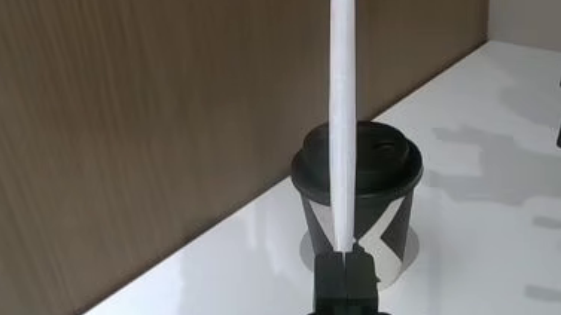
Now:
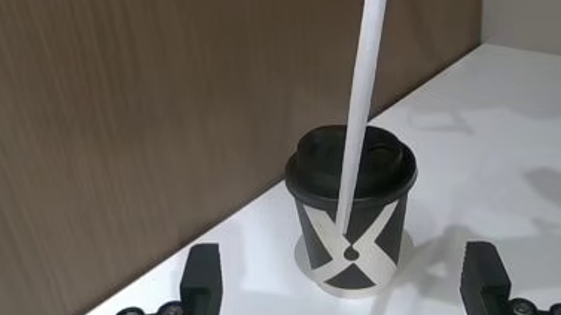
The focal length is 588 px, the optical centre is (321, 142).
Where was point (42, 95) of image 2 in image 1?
[49, 90]
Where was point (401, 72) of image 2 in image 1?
[405, 69]
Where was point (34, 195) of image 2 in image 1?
[42, 189]
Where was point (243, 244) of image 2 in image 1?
[247, 240]
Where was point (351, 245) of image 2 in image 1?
[357, 242]
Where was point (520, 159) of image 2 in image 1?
[526, 157]
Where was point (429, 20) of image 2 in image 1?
[435, 17]
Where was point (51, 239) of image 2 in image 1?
[58, 234]
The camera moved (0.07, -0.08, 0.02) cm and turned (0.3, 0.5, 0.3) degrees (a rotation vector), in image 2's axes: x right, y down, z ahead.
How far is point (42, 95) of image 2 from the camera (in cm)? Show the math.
Same point in image 1: (49, 90)
Lens distortion: small
With the camera's turn undone = (49, 90) rotated by (-0.3, -0.5, -0.3) degrees = (43, 94)
Parallax in x = 43 - 42 = 1 px, too small to triangulate
Estimated depth ~ 36.6 cm
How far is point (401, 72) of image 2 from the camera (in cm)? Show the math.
Same point in image 1: (405, 69)
Lens distortion: small
With the camera's turn undone = (405, 69) rotated by (-0.3, -0.5, -0.3) degrees = (399, 72)
Parallax in x = 399 - 401 = -2 px, too small to triangulate
Estimated depth ~ 71.7 cm
